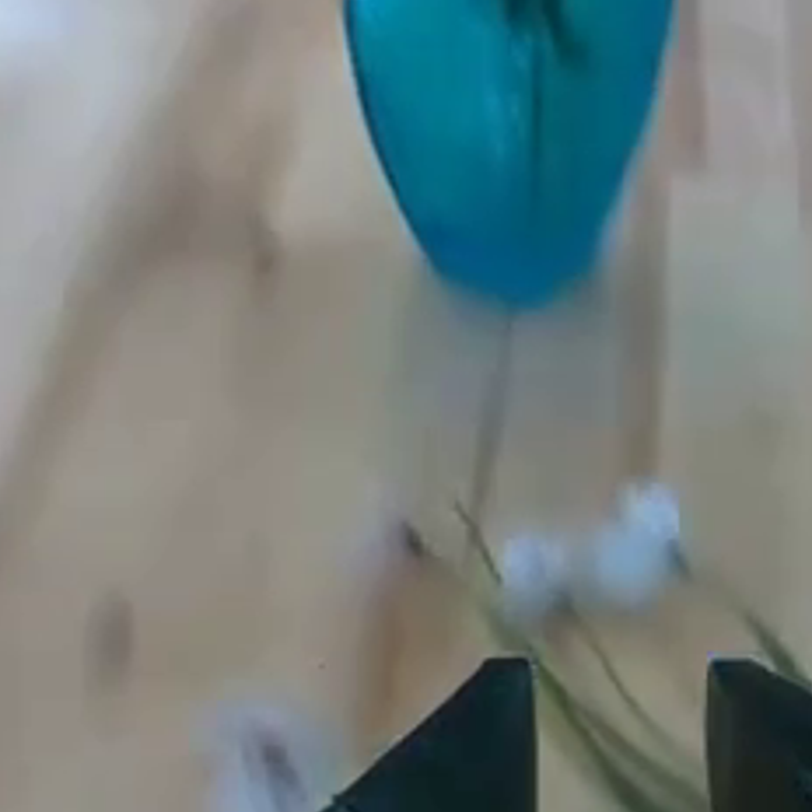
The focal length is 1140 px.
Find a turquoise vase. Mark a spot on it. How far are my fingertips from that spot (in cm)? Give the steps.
Where the fingertips would meet: pixel (626, 706), depth ≈ 11.0 cm
Turquoise vase: pixel (516, 8), depth ≈ 27.8 cm
Ahead = object depth − fingertip depth = 27.8 − 11.0 = 16.8 cm
Right of the fingertips ≈ -1.1 cm
Down from the fingertips ≈ -14.2 cm
Straight-line distance = √(ahead² + right² + down²) = √(16.8² + (-1.1)² + (-14.2)²) = 22.0 cm
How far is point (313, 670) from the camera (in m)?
0.268
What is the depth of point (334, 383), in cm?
32.6
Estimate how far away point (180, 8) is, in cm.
45.4
